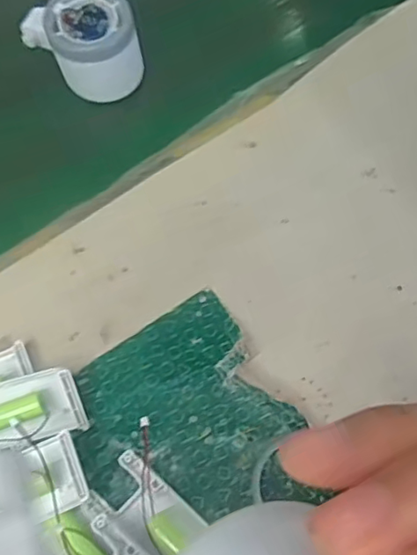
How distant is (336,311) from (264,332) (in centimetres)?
4.9

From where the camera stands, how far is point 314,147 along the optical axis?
16.51 inches

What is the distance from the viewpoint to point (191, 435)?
0.339 m

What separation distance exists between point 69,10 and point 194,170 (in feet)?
0.459

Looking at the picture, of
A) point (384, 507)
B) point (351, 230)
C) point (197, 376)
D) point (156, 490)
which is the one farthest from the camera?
point (351, 230)

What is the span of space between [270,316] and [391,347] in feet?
0.259

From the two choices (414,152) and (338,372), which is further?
(414,152)

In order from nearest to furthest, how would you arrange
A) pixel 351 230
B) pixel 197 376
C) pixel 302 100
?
pixel 197 376 < pixel 351 230 < pixel 302 100

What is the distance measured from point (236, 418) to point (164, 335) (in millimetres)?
70

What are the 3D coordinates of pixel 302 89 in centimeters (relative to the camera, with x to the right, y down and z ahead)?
(7.0, -13.5, 43.8)

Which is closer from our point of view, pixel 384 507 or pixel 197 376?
pixel 384 507

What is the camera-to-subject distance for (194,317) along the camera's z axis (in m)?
0.371

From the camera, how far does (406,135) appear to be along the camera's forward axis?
0.425 metres

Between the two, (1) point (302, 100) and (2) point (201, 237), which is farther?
(1) point (302, 100)

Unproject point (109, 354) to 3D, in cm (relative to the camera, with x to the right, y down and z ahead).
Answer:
(-6.0, 4.9, 36.5)

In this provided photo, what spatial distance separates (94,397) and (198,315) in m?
0.081

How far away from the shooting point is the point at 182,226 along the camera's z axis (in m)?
0.395

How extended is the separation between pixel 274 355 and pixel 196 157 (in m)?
0.151

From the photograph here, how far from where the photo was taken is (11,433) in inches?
12.67

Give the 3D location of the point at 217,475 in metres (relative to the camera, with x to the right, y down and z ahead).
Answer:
(0.005, 0.115, 0.328)

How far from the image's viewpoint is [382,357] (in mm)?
351

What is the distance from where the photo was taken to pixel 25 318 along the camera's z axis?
379 millimetres

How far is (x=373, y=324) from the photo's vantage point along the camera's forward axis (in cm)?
36.1
